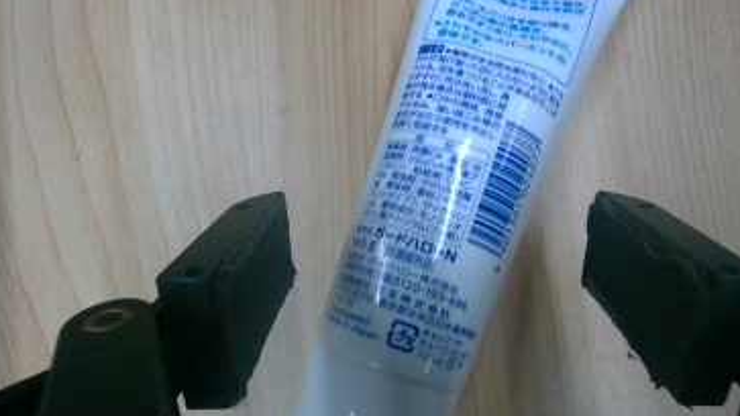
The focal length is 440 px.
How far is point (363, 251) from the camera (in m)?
0.11
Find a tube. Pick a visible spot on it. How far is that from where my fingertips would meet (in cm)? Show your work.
Where the fingertips would meet: pixel (447, 252), depth ≈ 11.2 cm
Tube: pixel (455, 217), depth ≈ 10.8 cm
Ahead = object depth - fingertip depth = 10.8 - 11.2 = -0.4 cm
Right of the fingertips ≈ 0.2 cm
Down from the fingertips ≈ -0.9 cm
Straight-line distance = sqrt(ahead^2 + right^2 + down^2) = sqrt((-0.4)^2 + 0.2^2 + (-0.9)^2) = 1.0 cm
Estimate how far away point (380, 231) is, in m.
0.11
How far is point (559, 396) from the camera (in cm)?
12.9
